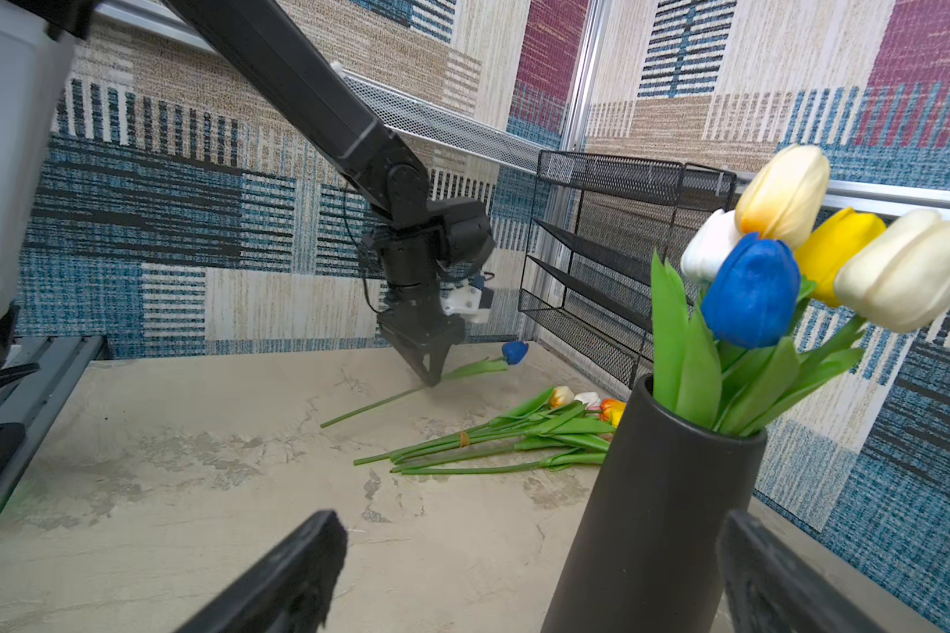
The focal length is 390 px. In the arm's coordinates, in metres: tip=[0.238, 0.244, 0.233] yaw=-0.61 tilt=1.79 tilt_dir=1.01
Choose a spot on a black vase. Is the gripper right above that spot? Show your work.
Black vase: pixel (640, 586)
Going straight down, the gripper lands: below the picture
Gap right in the picture ~ 0.083 m
Gap up in the picture ~ 0.091 m
Picture right, in the arm's axes = (cos(yaw), sin(yaw)) = (cos(-0.61), sin(-0.61)) = (0.820, -0.573)
Picture up, in the arm's axes = (-sin(yaw), cos(yaw)) = (0.573, 0.820)
Move = gap right * picture right + gap up * picture up = 0.083 * (0.820, -0.573) + 0.091 * (0.573, 0.820) = (0.120, 0.027) m
Goal = tip + move = (0.238, 0.244) + (0.120, 0.027) = (0.358, 0.271) m
Length of the move = sqrt(0.120**2 + 0.027**2) = 0.123 m
Lined up (within 0.02 m)? 0.123 >= 0.02, so no
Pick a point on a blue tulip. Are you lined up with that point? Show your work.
Blue tulip: pixel (749, 303)
Going straight down, the gripper lands: below the picture
Gap right in the picture ~ 0.079 m
Gap up in the picture ~ 0.074 m
Picture right, in the arm's axes = (cos(yaw), sin(yaw)) = (cos(-0.61), sin(-0.61)) = (0.820, -0.573)
Picture up, in the arm's axes = (-sin(yaw), cos(yaw)) = (0.573, 0.820)
Move = gap right * picture right + gap up * picture up = 0.079 * (0.820, -0.573) + 0.074 * (0.573, 0.820) = (0.107, 0.015) m
Goal = tip + move = (0.238, 0.244) + (0.107, 0.015) = (0.345, 0.259) m
Length of the move = sqrt(0.107**2 + 0.015**2) = 0.108 m
Lined up (within 0.02 m)? 0.108 >= 0.02, so no
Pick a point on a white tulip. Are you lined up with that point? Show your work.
White tulip: pixel (900, 281)
Going straight down, the gripper lands: below the picture
Gap right in the picture ~ 0.120 m
Gap up in the picture ~ 0.058 m
Picture right, in the arm's axes = (cos(yaw), sin(yaw)) = (cos(-0.61), sin(-0.61)) = (0.820, -0.573)
Picture up, in the arm's axes = (-sin(yaw), cos(yaw)) = (0.573, 0.820)
Move = gap right * picture right + gap up * picture up = 0.120 * (0.820, -0.573) + 0.058 * (0.573, 0.820) = (0.132, -0.021) m
Goal = tip + move = (0.238, 0.244) + (0.132, -0.021) = (0.370, 0.223) m
Length of the move = sqrt(0.132**2 + (-0.021)**2) = 0.134 m
Lined up (within 0.02 m)? 0.134 >= 0.02, so no
